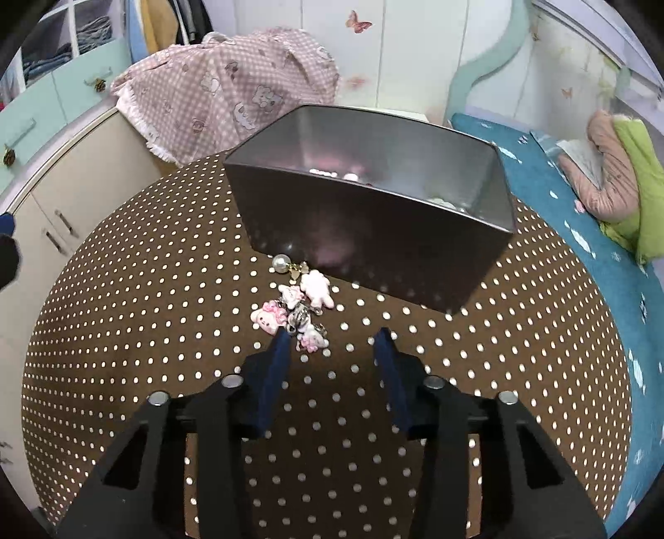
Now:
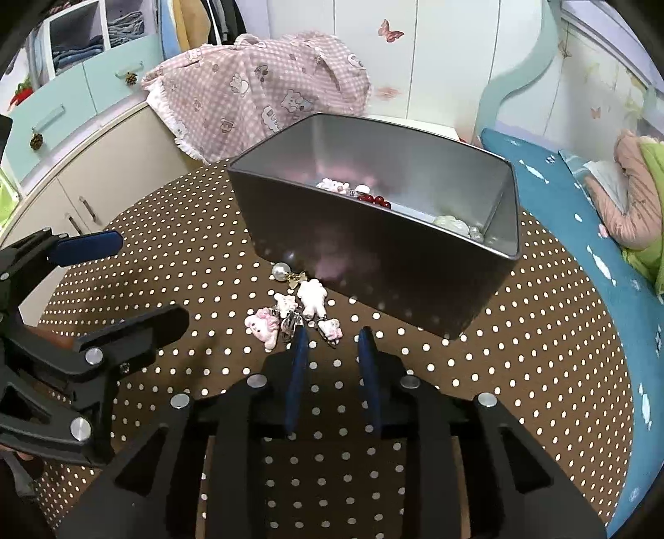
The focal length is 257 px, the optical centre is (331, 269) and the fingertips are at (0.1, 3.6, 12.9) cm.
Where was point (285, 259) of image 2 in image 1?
[284, 250]
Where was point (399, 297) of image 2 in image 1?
[401, 279]
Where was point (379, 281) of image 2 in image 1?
[379, 265]
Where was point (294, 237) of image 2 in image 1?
[291, 227]
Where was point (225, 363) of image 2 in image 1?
[235, 362]
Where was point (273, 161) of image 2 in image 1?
[264, 153]
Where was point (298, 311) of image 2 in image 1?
[303, 302]
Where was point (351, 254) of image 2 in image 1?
[350, 240]
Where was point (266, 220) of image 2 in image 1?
[263, 211]
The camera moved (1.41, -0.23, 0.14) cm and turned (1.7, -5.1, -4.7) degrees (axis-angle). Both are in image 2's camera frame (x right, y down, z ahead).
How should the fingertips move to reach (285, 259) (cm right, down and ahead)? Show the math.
Same point in image 1: (284, 250)
Lens distortion: small
Without the rotation = (284, 250) rotated by (-1.7, 5.1, 4.7) degrees = (309, 255)
Disparity in x = 309 - 285 = 24 px
Pixels from centre = 309 - 331 = -22 px
Depth = (focal length × move right - pixels from centre × move ahead) / disparity = (257 × 1.41 - (-22) × 0.14) / 24 = (362.37 - (-3.08)) / 24 = 365.45 / 24 = 15.2 cm
Right of the camera = (x - centre x) × depth / focal length = (285 - 331) × 15.2 / 257 = -2.7 cm
Down from the camera = (y - centre y) × depth / focal length = (259 - 269) × 15.2 / 257 = -0.6 cm
Offset = (right, down, depth) - fingertips = (-2.7, -0.6, 15.2) - (0.1, 3.6, 12.9) = (-2.8, -4.2, 2.3) cm
Between the fingers? no
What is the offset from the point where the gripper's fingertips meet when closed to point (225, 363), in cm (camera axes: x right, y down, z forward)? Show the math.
Same point in image 1: (235, 362)
Lens distortion: too large to triangulate
Depth by eye ≈ 12.3 cm
Right of the camera ≈ -5.7 cm
Down from the camera ≈ 5.0 cm
Offset = (right, down, depth) - fingertips = (-5.7, 5.0, 12.3) - (0.1, 3.6, 12.9) = (-5.8, 1.4, -0.6) cm
Between the fingers? no
